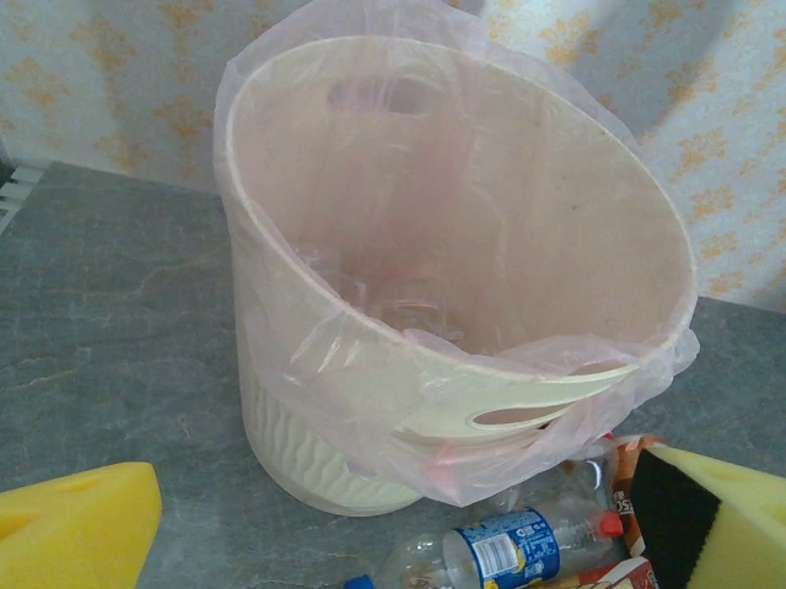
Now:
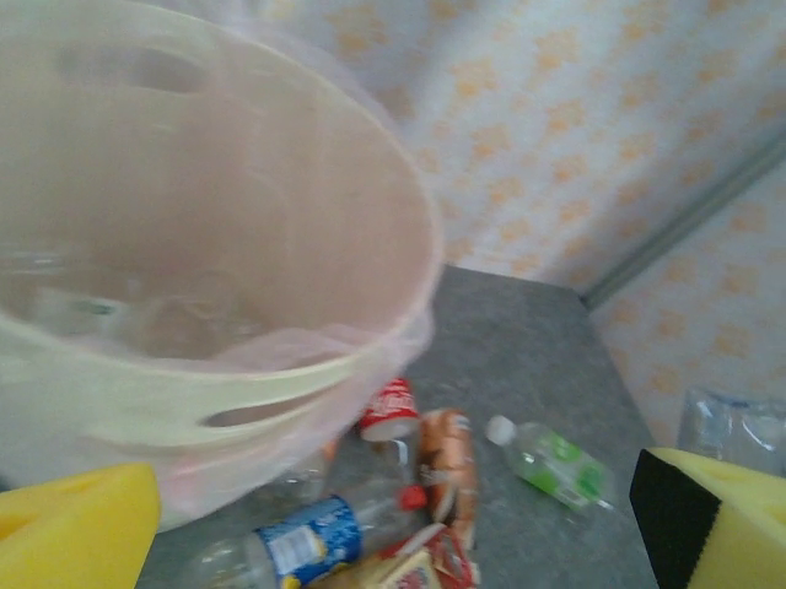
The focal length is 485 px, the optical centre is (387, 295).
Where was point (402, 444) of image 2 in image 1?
[596, 467]
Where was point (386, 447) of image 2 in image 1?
[577, 467]
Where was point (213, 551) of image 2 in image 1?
[416, 542]
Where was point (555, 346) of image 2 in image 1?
[767, 379]
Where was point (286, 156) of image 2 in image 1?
[507, 170]
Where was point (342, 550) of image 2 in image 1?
[541, 565]
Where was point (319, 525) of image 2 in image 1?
[519, 536]
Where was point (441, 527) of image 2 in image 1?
[644, 561]
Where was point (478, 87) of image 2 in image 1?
[696, 91]
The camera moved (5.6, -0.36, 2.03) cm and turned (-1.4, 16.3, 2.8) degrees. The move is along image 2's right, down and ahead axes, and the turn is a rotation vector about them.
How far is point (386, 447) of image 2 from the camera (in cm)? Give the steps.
Match in image 1: (577, 467)
Lens distortion: small
Without the rotation = (577, 467) rotated by (1.4, -16.3, -2.8) degrees = (437, 437)
Disparity in x = 437 - 386 = 51 px
Pixels from centre = 437 - 387 = 50 px
Depth = (focal length * move right - pixels from centre * move ahead) / disparity = (485 * 5.6 - 50 * 2.03) / 51 = (2716 - 101.5) / 51 = 2614.5 / 51 = 51.3 cm
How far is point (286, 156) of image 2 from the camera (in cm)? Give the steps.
Match in image 1: (507, 170)
Lens distortion: small
Without the rotation = (507, 170) rotated by (1.4, -16.3, -2.8) degrees = (361, 158)
Disparity in x = 361 - 286 = 75 px
Pixels from centre = 361 - 387 = -26 px
Depth = (focal length * move right - pixels from centre * move ahead) / disparity = (485 * 5.6 - (-26) * 2.03) / 75 = (2716 - (-52.78)) / 75 = 2768.78 / 75 = 36.9 cm
